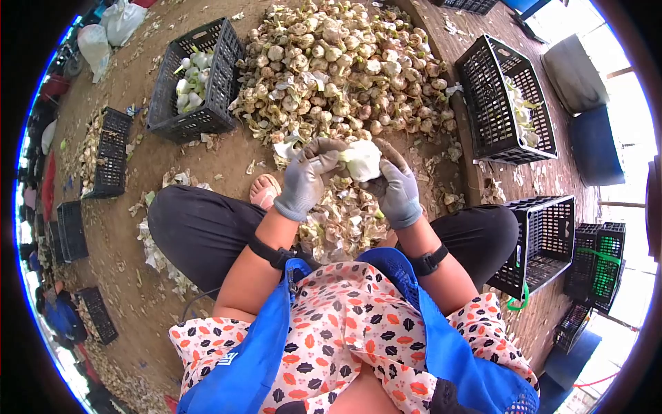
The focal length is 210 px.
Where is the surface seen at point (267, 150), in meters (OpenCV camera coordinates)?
(-0.261, -0.208, 0.705)

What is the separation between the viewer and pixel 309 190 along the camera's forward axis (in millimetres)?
308

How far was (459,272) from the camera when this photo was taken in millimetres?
321

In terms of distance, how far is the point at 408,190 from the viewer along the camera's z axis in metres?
0.333

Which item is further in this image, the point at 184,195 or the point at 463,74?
the point at 463,74

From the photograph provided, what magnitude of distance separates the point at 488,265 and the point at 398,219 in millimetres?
217

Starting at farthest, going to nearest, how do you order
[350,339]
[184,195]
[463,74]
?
[463,74]
[184,195]
[350,339]

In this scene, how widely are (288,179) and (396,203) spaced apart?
17.6 centimetres

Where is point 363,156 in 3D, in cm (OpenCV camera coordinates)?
(3.4, -7.9, 31.3)

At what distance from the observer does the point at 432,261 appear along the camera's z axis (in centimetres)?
32.5

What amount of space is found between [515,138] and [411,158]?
1.287ft

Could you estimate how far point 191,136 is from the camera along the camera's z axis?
0.664m

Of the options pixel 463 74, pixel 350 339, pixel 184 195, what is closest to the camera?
pixel 350 339

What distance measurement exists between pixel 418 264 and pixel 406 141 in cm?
54.8

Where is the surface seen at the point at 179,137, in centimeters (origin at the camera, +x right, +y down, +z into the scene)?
(-65.8, -29.4, 64.5)

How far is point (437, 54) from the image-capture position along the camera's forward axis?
2.083 ft

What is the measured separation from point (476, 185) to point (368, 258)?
584mm

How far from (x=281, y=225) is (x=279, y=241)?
0.025 metres

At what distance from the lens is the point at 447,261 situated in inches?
12.95

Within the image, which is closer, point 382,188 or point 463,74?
point 382,188

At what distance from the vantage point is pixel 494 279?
591 millimetres

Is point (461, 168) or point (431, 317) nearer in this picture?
point (431, 317)

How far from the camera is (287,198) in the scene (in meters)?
0.310
